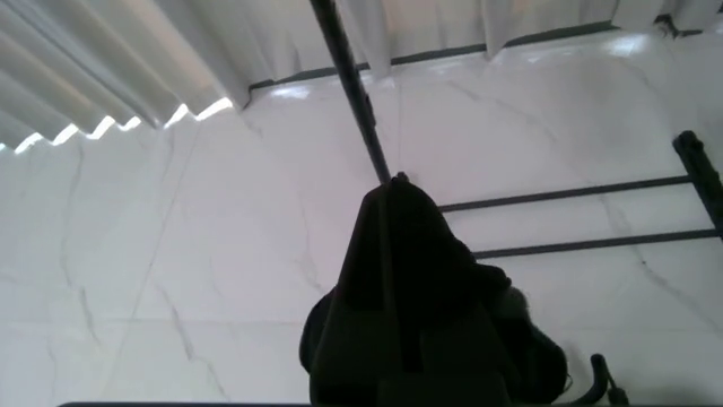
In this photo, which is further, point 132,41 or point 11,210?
point 11,210

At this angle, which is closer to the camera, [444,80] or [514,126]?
[514,126]

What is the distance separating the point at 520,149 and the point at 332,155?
1.894ft

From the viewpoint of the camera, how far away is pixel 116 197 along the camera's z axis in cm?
138.4

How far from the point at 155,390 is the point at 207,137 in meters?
0.89

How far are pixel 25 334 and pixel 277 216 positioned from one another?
92.6 centimetres

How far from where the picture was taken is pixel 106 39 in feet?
3.97

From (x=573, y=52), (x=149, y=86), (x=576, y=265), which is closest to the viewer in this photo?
(x=576, y=265)

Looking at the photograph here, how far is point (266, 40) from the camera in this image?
51.60 inches

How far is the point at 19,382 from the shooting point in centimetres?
108.9

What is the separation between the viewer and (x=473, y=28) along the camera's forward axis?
3.981ft

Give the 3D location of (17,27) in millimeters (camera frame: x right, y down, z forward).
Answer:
(-1101, -573, 1150)

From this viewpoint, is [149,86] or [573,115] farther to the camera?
[149,86]

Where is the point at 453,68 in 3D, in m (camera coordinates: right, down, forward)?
(0.325, -0.482, 1.269)

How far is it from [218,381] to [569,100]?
1271mm

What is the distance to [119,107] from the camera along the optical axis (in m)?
1.45

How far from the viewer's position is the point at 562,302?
830 millimetres

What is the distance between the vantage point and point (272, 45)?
4.362ft

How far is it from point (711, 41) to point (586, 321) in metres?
0.94

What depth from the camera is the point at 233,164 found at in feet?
4.30

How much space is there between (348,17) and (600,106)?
0.81m

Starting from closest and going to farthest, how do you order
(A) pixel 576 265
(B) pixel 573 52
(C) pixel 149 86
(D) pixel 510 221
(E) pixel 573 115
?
(A) pixel 576 265, (D) pixel 510 221, (E) pixel 573 115, (B) pixel 573 52, (C) pixel 149 86

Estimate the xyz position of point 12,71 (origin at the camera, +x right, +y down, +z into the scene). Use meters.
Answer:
(-1.303, -0.505, 1.343)
